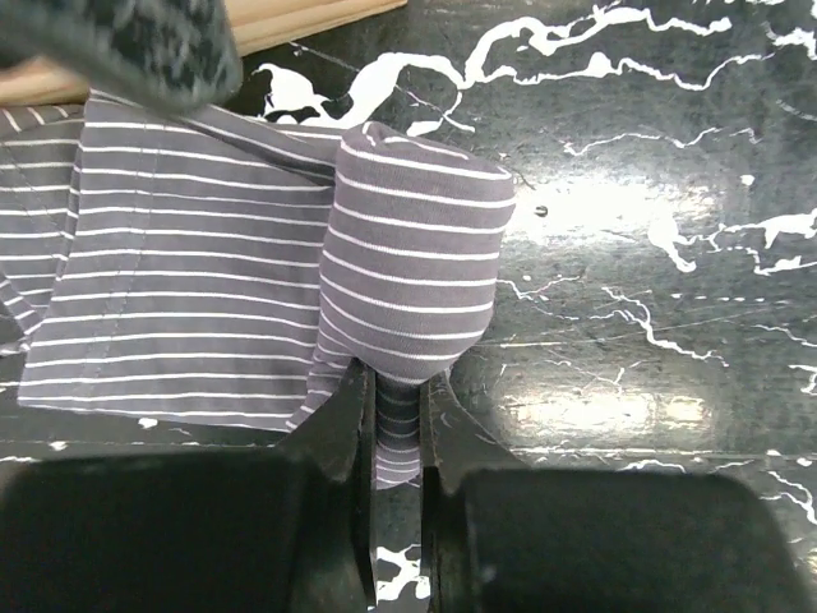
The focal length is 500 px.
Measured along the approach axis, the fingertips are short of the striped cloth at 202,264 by 2.4 centimeters.
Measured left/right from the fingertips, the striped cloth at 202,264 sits 6.0 centimeters to the left.
